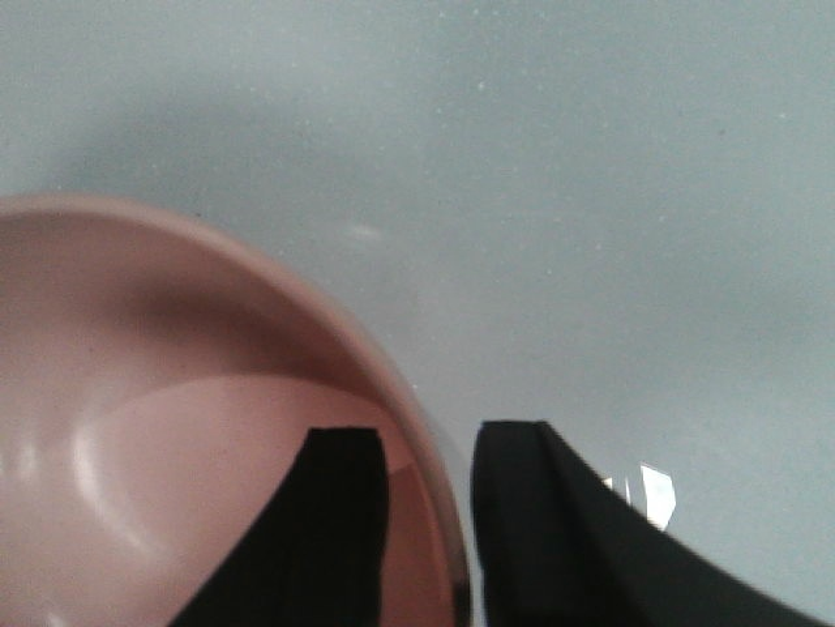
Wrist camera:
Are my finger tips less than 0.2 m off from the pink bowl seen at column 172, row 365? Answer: Yes
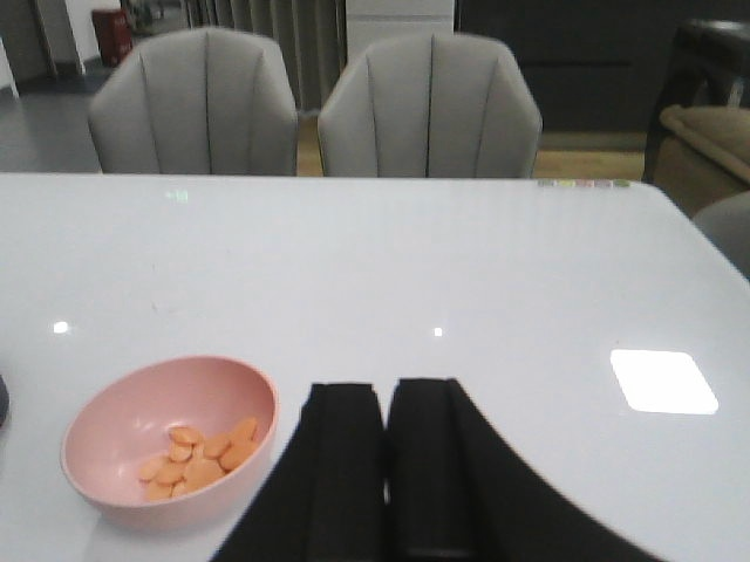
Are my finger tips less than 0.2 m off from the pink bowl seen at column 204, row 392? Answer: No
